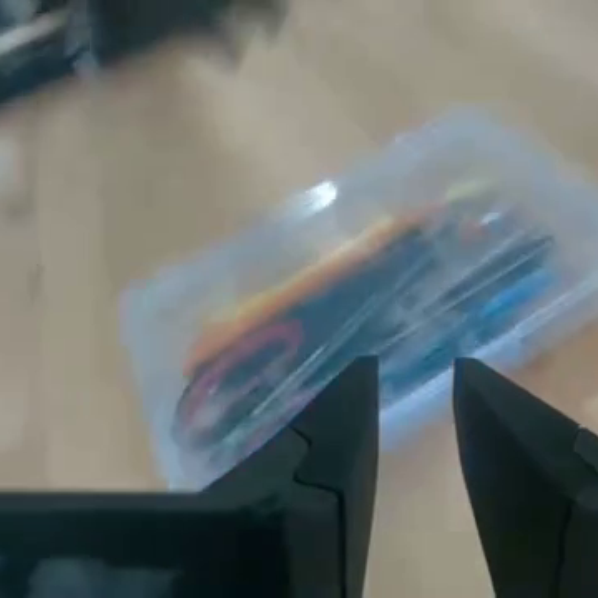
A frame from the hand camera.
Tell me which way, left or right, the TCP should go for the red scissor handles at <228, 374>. left
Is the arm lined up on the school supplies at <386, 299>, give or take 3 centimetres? no
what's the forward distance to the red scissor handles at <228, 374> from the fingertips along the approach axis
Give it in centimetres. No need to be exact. 15 centimetres
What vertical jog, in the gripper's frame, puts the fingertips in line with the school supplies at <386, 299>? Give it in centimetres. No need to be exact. down: 4 centimetres
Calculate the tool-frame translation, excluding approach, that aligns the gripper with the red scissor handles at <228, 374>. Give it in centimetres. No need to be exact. left: 8 centimetres and down: 8 centimetres
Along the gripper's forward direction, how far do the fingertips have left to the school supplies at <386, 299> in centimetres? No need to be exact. 17 centimetres
